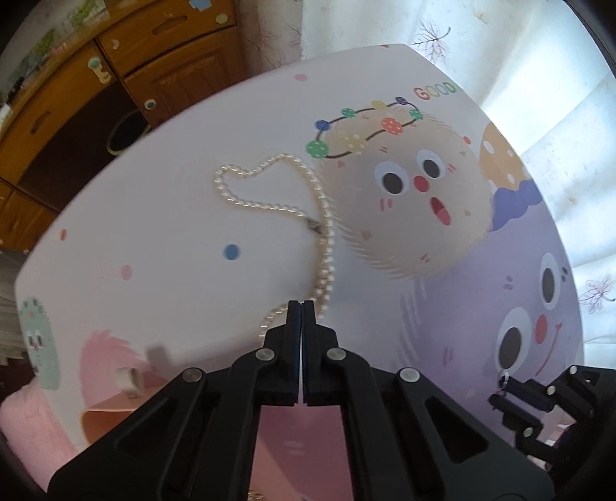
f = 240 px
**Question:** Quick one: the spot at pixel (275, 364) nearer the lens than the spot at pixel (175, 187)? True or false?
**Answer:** True

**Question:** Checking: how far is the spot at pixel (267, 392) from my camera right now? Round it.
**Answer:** 6 cm

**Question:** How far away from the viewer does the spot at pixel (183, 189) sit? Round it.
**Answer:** 16 cm

